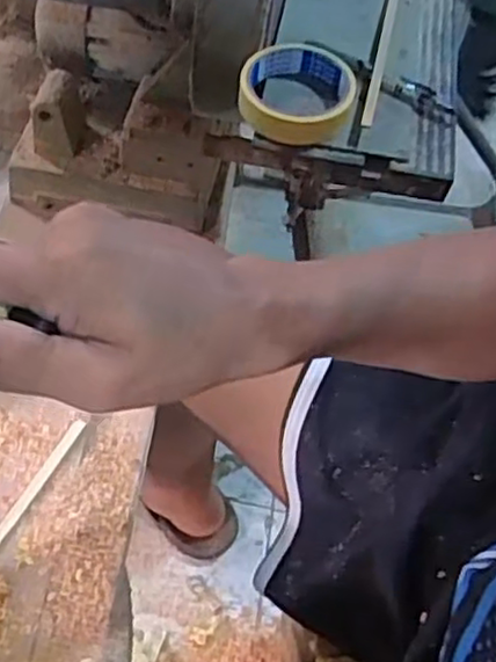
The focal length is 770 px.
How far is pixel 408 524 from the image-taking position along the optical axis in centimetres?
45.8

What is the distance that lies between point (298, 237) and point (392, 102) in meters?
0.61

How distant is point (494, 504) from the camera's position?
0.45 m

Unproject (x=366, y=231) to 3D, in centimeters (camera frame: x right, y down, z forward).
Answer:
(19.2, -16.3, 125.2)

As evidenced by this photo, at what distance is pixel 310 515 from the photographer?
20.50 inches

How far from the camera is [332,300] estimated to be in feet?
1.08

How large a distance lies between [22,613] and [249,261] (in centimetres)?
25.3

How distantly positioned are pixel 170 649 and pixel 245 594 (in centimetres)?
10.4

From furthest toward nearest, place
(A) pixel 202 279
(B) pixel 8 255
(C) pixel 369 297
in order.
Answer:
(C) pixel 369 297, (A) pixel 202 279, (B) pixel 8 255

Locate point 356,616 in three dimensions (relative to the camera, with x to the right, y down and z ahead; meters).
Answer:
(0.071, 0.187, 0.525)

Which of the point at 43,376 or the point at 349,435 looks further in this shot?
the point at 349,435

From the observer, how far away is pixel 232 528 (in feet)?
3.05

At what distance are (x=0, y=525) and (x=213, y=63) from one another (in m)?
0.40

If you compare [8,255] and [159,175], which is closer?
[8,255]

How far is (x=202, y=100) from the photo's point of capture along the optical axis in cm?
67.4

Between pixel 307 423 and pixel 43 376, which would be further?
pixel 307 423

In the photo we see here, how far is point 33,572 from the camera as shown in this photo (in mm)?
446

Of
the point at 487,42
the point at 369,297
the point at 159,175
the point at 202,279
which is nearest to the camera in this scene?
the point at 202,279

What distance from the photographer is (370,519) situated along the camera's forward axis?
0.49 metres

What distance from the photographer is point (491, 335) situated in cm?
40.2

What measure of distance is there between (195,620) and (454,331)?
0.64 m

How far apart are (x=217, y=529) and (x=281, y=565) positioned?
0.39m

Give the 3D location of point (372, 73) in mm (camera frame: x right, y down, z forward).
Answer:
(102, -211, 623)
